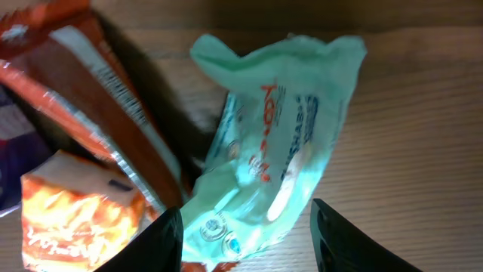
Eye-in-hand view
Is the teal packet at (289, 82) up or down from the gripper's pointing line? Up.
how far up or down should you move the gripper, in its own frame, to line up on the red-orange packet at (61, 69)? 5.5 cm up.
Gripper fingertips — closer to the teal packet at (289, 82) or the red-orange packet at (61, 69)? The teal packet.
